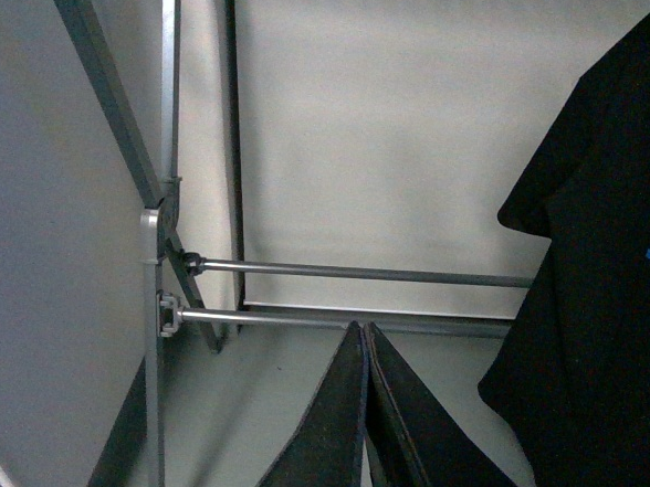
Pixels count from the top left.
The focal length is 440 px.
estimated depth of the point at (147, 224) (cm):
81.3
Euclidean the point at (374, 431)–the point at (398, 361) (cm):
1.4
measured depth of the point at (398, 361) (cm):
8.5
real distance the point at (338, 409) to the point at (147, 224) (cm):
81.6
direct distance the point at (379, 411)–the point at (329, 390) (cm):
1.1
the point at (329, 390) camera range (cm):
7.5
